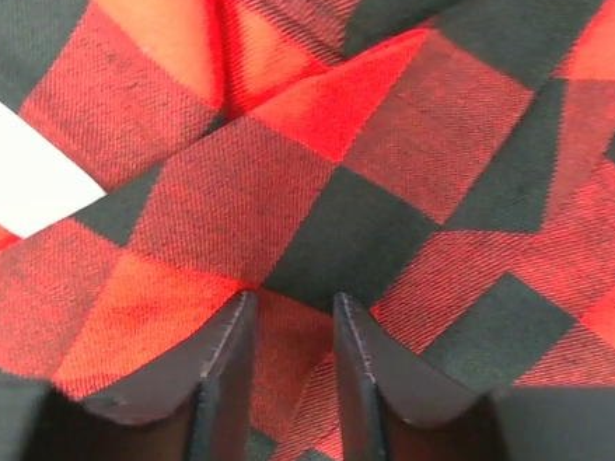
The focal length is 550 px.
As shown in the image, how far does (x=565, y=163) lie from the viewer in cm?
14.0

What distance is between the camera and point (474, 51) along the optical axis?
0.431 ft

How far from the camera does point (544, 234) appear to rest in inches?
5.67

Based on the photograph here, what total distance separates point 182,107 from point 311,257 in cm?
5.0

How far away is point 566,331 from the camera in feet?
0.487

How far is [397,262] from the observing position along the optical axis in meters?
0.147

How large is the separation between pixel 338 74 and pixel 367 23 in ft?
0.051

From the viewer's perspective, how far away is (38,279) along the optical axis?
13.9 centimetres

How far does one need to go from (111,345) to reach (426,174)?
94 millimetres

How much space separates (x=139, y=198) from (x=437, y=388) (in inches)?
3.43

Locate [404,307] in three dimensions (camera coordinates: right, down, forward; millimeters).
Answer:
(26, 21, 148)

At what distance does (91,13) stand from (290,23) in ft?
0.156

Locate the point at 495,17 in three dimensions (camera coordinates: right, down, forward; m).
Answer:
(0.044, -0.050, 0.129)

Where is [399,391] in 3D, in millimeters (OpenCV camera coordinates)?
(13, 23, 79)

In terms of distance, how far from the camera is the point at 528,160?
14.0 centimetres

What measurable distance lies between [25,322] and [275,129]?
0.269 ft

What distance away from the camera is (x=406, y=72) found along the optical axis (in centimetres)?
13.3

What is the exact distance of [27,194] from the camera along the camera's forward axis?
0.141m
